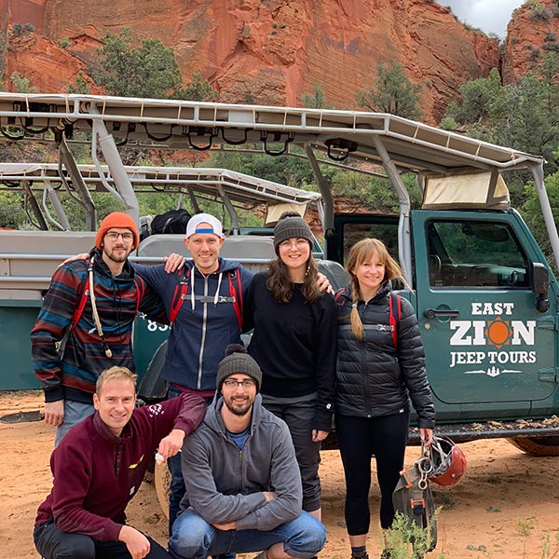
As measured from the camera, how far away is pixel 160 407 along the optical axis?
3461 millimetres

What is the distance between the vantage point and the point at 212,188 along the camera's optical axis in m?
11.9

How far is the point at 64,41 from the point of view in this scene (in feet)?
138

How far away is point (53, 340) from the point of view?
355cm

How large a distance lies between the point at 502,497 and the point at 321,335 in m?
2.86

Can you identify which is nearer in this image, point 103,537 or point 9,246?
point 103,537

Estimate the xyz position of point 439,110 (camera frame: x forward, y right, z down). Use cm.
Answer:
(5044, 1049, -1110)

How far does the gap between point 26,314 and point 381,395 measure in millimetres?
1927

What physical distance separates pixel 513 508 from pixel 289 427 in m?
2.49

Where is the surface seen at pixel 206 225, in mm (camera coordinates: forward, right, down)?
(3684, -351, -257)

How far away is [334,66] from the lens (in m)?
46.7

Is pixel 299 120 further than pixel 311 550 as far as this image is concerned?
Yes

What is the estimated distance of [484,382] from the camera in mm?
4812

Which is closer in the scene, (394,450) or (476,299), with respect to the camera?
(394,450)

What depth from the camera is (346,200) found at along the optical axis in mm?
23188

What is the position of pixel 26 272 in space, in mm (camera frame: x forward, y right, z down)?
(4168, -1373, -38)

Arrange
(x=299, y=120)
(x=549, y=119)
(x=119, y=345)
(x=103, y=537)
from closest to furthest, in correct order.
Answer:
(x=103, y=537) → (x=119, y=345) → (x=299, y=120) → (x=549, y=119)

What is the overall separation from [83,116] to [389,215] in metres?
2.47

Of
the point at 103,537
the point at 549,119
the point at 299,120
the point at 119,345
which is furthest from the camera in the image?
the point at 549,119

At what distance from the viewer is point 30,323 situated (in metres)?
4.11

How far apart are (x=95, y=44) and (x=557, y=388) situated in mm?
43400

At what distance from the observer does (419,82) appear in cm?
4772

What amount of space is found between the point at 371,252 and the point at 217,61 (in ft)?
137
